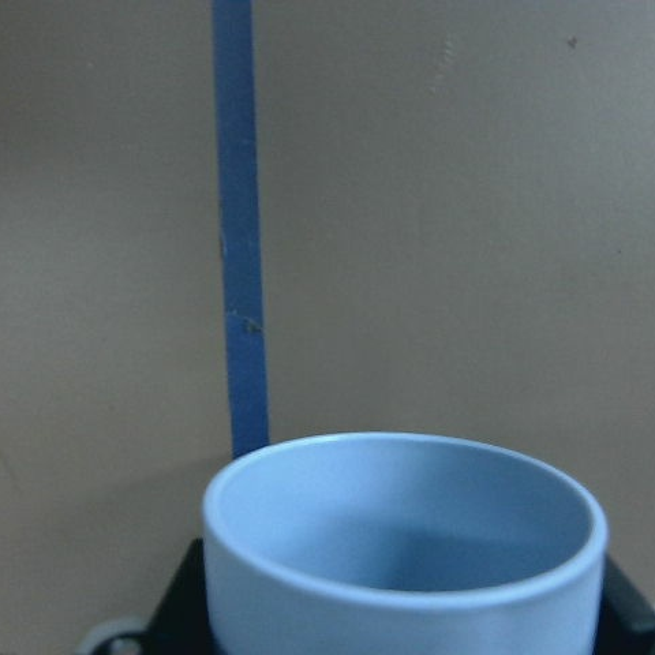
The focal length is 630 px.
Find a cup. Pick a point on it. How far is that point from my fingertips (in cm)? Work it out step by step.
Where the fingertips would meet: at (387, 557), depth ≈ 16.0 cm
Cup: at (359, 542), depth ≈ 15.0 cm
Forward = object depth − fingertip depth = 15.0 − 16.0 = -1.0 cm
Right of the fingertips ≈ -0.7 cm
Down from the fingertips ≈ -0.7 cm
Total distance = √(forward² + right² + down²) = √((-1.0)² + (-0.7)² + (-0.7)²) = 1.4 cm
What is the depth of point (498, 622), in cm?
10.1
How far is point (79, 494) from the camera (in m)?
0.163
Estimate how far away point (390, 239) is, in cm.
17.1
